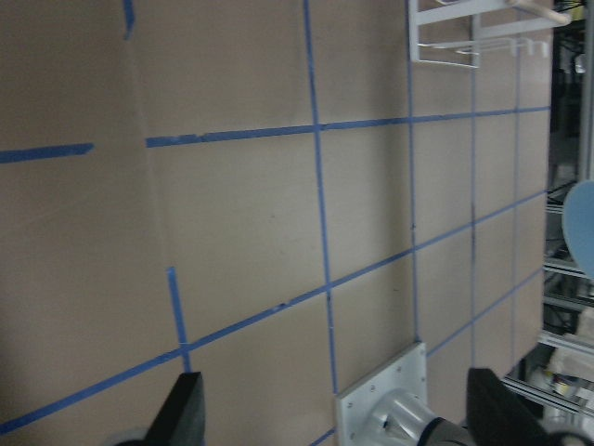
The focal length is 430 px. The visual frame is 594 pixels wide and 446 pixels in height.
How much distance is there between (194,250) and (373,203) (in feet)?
1.099

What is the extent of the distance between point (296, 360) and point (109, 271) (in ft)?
1.049

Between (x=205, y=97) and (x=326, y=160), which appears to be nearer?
(x=205, y=97)

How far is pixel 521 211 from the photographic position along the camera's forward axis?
1.156m

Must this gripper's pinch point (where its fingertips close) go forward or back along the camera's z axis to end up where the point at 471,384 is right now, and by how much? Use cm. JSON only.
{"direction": "back", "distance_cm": 1.9}

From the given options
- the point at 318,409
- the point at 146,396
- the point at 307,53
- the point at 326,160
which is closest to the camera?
the point at 146,396

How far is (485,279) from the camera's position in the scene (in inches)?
41.55

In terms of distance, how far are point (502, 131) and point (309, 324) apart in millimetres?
699

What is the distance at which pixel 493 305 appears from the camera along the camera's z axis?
1.106 m

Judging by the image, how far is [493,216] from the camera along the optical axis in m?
1.042

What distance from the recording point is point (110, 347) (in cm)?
45.0

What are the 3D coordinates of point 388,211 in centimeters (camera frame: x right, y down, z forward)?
(15.5, -2.3, 75.1)

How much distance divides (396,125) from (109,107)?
18.74 inches

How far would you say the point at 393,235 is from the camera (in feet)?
2.531

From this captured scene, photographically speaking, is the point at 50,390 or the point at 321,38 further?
the point at 321,38

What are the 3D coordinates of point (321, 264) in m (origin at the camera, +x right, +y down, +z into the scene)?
(0.033, 0.060, 0.653)

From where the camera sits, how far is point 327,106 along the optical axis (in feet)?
2.021

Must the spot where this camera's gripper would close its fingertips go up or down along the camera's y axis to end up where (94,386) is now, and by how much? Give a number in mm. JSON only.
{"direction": "down", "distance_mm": 110}

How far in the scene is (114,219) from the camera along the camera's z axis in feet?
1.429

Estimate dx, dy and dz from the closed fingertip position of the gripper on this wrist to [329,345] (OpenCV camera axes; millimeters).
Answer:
(35, 136, 531)

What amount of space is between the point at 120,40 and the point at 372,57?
39.2 cm

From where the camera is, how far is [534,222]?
1235 mm

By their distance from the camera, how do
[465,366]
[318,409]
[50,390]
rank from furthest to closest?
[465,366] > [318,409] > [50,390]

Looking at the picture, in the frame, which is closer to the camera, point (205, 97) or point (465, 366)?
point (205, 97)

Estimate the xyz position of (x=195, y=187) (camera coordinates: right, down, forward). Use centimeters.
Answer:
(-11.9, -4.3, 49.2)

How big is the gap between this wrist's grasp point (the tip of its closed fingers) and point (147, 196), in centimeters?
35.3

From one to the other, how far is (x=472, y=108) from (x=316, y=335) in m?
0.589
